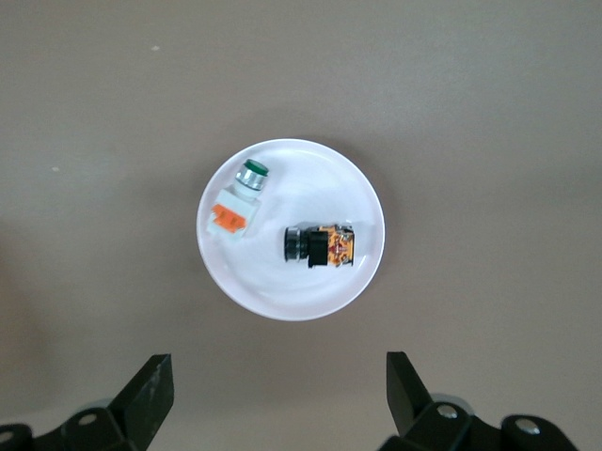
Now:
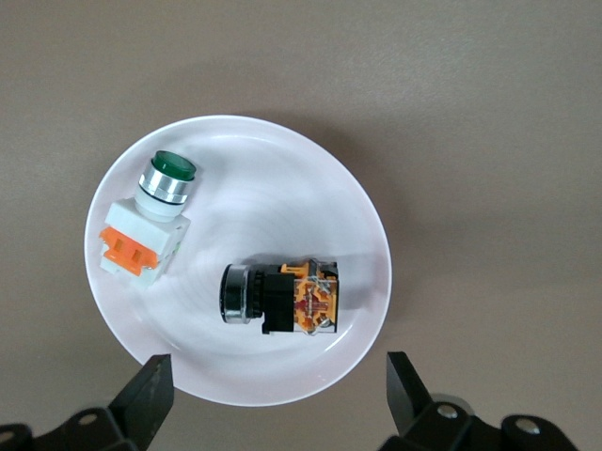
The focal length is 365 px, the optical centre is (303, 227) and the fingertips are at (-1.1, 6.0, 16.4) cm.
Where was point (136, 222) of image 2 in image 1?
[235, 200]
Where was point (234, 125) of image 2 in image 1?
[291, 144]
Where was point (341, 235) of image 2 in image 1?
[354, 209]
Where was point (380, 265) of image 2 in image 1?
[378, 227]
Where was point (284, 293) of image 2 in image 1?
[322, 242]
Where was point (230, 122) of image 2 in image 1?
[289, 142]
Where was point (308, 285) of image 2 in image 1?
[336, 236]
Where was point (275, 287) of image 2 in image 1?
[316, 238]
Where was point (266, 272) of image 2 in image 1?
[310, 231]
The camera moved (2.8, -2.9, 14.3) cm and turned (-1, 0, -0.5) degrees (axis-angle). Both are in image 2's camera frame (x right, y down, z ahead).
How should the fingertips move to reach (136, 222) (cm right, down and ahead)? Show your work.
Same point in image 1: (235, 200)
Lens distortion: small
Without the rotation = (235, 200) rotated by (1, 0, 0.5) degrees = (235, 193)
Parallax in x = 235 − 136 = 99 px
Pixels from centre = 235 − 303 = -68 px
Depth = (focal length × move right − pixels from centre × move ahead) ÷ parallax = (365 × 2.8 − (-68) × 14.3) ÷ 99 = (1022 − (-972.4)) ÷ 99 = 1994.4 ÷ 99 = 20.1 cm
Right of the camera = (x − centre x) × depth ÷ focal length = (136 − 303) × 20.1 ÷ 365 = -9.2 cm
Down from the camera = (y − centre y) × depth ÷ focal length = (222 − 227) × 20.1 ÷ 365 = -0.3 cm
From the fingertips = (right, down, depth) − fingertips = (-9.2, -0.3, 20.1) − (-1.1, 6.0, 16.4) = (-8.1, -6.3, 3.7) cm
Would closing now pinch that exact spot? no
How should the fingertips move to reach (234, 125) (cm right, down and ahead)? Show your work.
Same point in image 1: (291, 144)
Lens distortion: small
Without the rotation = (291, 144) rotated by (1, 0, 0.5) degrees = (292, 137)
Parallax in x = 292 − 234 = 58 px
Pixels from centre = 292 − 303 = -11 px
Depth = (focal length × move right − pixels from centre × move ahead) ÷ parallax = (365 × 2.8 − (-11) × 14.3) ÷ 58 = (1022 − (-157.3)) ÷ 58 = 1179.3 ÷ 58 = 20.3 cm
Right of the camera = (x − centre x) × depth ÷ focal length = (234 − 303) × 20.3 ÷ 365 = -3.8 cm
Down from the camera = (y − centre y) × depth ÷ focal length = (125 − 227) × 20.3 ÷ 365 = -5.7 cm
From the fingertips = (right, down, depth) − fingertips = (-3.8, -5.7, 20.3) − (-1.1, 6.0, 16.4) = (-2.7, -11.7, 3.9) cm
Would closing now pinch that exact spot? no
